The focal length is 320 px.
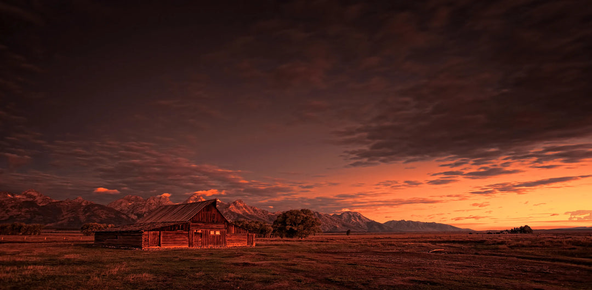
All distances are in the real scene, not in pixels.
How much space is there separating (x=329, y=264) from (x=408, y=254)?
16.8 m

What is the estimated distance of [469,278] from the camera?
20375mm

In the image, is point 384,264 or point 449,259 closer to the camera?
point 384,264

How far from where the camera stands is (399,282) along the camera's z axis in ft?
62.1

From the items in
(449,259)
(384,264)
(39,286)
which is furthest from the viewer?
(449,259)

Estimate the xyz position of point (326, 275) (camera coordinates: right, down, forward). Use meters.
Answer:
(2.11, 8.87, 21.48)

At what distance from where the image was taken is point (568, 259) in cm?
3111

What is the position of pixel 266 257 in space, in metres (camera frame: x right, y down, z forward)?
(-3.15, 12.08, 33.97)

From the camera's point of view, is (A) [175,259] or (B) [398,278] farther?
(A) [175,259]

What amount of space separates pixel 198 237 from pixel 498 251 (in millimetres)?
44213

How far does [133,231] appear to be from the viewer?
4816cm

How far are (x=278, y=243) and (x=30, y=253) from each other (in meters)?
42.0

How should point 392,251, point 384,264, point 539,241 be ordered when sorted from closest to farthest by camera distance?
point 384,264 → point 392,251 → point 539,241

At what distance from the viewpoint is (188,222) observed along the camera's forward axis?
49844mm

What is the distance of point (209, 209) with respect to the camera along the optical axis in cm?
5325

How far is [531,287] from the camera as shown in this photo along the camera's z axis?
57.8 ft

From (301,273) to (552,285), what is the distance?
14950mm

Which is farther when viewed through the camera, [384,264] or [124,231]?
[124,231]

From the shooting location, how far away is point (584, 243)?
42562mm

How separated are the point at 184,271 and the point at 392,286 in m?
14.1

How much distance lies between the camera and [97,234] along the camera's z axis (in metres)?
57.9

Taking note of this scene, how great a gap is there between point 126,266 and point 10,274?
7.20m

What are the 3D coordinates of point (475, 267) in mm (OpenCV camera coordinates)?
(14976, 10243, 26359)
